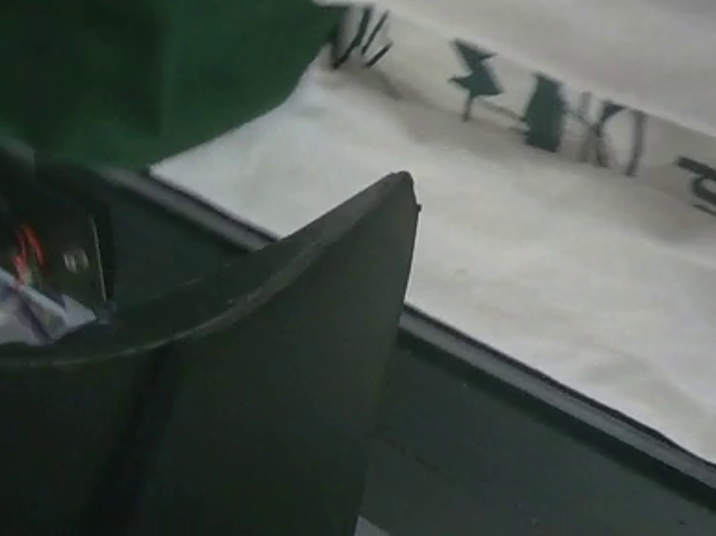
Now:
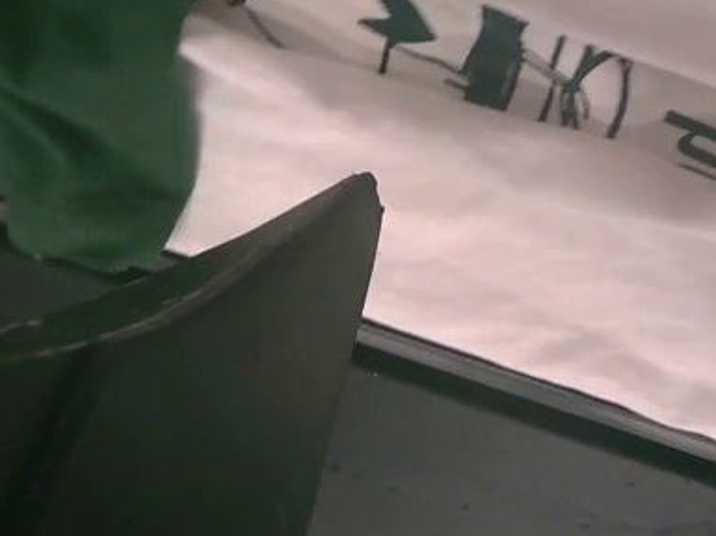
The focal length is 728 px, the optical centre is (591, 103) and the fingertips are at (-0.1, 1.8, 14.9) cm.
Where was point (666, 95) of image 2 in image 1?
[676, 143]
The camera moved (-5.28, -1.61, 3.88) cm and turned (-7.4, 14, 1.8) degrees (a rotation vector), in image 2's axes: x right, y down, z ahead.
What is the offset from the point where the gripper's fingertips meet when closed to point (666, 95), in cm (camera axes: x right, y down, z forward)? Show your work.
In image 1: (676, 143)
Lens distortion: small
Without the rotation = (676, 143) rotated by (7.4, -14, -1.8) degrees = (497, 48)
Shift in x = 497 − 666 = -169 px
Pixels from centre = 497 − 591 = -94 px
Depth = (focal length × move right − pixels from centre × move ahead) ÷ shift = (728 × (-5.28) − (-94) × 3.88) ÷ (-169) = (-3843.84 − (-364.72)) ÷ (-169) = -3479.12 ÷ (-169) = 20.6 cm
Right of the camera = (x − centre x) × depth ÷ focal length = (666 − 591) × 20.6 ÷ 728 = 2.1 cm
Down from the camera = (y − centre y) × depth ÷ focal length = (95 − 103) × 20.6 ÷ 728 = -0.2 cm
From the fingertips = (right, down, depth) − fingertips = (2.1, -0.2, 20.6) − (-0.1, 1.8, 14.9) = (2.2, -2.0, 5.7) cm
Is that point where the fingertips would close? no
